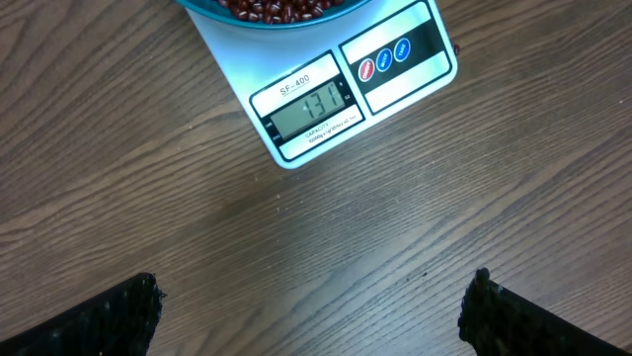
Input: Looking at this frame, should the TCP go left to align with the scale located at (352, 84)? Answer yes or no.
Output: no
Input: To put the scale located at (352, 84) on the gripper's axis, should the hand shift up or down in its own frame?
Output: up
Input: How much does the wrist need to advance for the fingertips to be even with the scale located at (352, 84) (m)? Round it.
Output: roughly 0.17 meters
